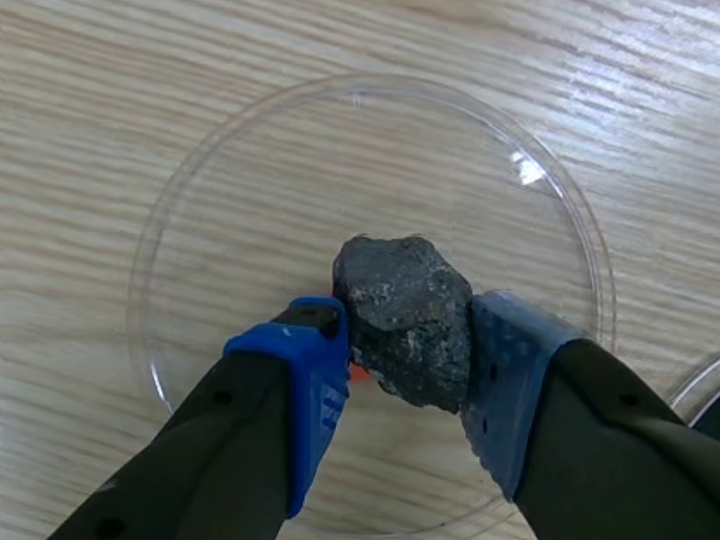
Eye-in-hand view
### Quick one: depth of pixel (523,213)? (Unit: cm)
approximately 14 cm

### From this vantage point, how far off is the dark grey rough mineral chunk seen at (409,321)? (Unit: cm)
approximately 14 cm

### Measure the straight-line distance from the dark grey rough mineral chunk seen at (409,321) to pixel (49,381). (Unit: cm)
approximately 8 cm

### what depth is pixel (70,345) at
(Unit: cm)
approximately 14 cm

### From this vantage point, how far off is pixel (476,426)? (Unit: cm)
approximately 14 cm

### Need depth of pixel (492,66) from the camera. (Unit: cm)
approximately 14 cm

### Please determine how far apart pixel (523,213) and pixel (153,44) are. (Unit: cm)
approximately 8 cm

